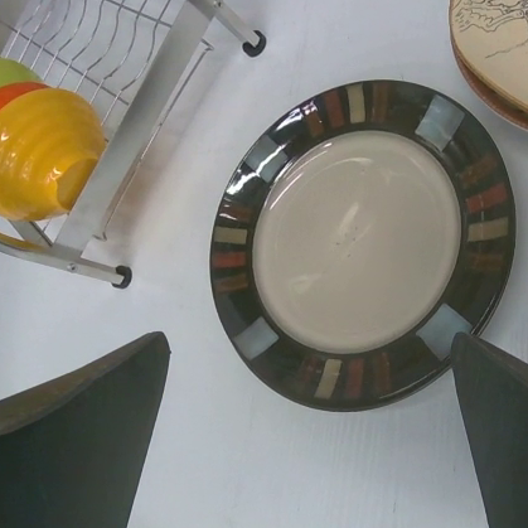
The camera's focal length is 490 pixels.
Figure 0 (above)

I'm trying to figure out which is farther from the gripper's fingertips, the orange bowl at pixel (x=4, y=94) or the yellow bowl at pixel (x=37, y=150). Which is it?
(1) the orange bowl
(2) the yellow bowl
1
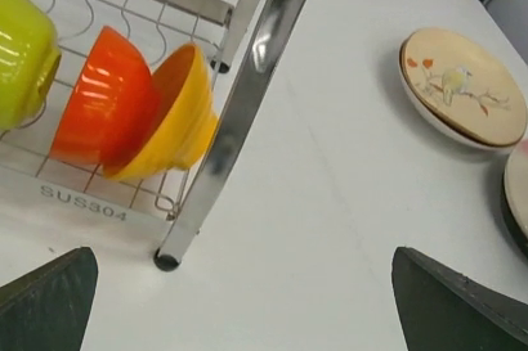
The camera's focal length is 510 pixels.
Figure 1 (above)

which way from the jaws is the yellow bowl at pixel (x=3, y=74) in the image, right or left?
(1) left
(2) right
1
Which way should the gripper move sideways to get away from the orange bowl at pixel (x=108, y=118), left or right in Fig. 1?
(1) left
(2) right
2
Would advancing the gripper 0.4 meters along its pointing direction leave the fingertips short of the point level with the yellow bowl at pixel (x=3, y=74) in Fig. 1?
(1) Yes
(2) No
2
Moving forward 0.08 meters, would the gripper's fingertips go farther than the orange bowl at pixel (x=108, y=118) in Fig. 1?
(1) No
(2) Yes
1
